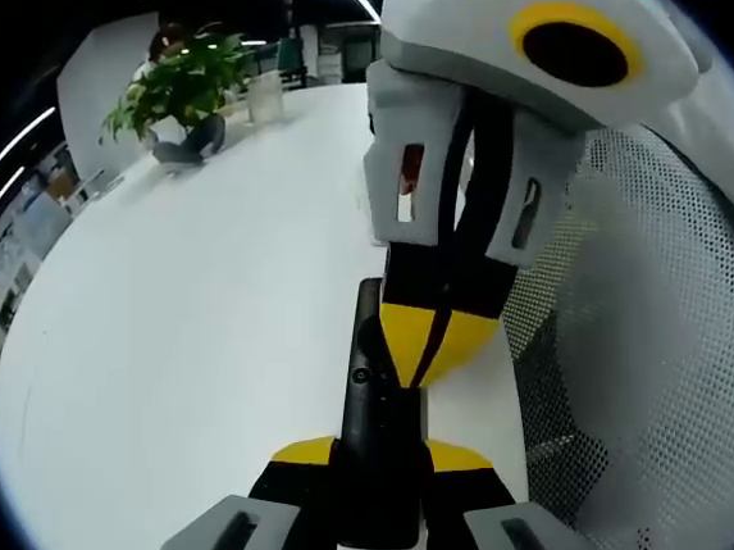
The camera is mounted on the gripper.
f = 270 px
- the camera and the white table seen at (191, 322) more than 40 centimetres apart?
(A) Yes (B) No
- (B)
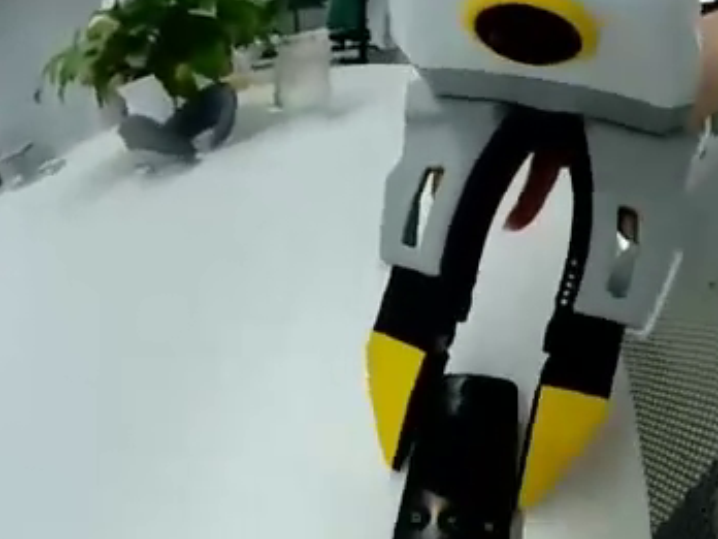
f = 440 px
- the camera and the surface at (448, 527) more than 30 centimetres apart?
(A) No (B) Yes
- (A)
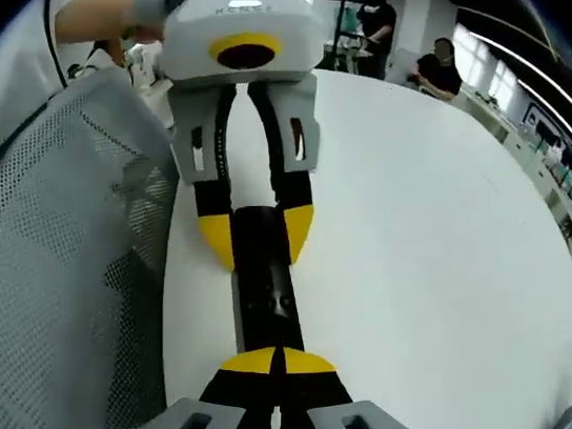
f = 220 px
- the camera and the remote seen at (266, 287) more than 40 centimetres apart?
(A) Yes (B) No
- (B)
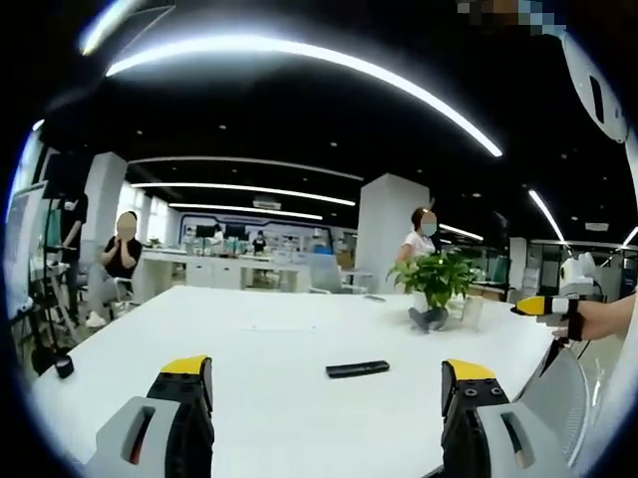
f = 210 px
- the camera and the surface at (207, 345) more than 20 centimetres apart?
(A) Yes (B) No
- (A)
